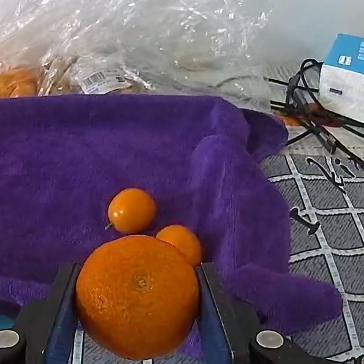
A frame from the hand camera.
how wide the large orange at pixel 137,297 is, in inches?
1.4 in
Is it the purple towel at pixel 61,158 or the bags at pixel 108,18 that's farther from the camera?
The bags
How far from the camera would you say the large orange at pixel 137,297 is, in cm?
9.5 cm
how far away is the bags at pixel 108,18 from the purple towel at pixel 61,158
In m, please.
0.181 m
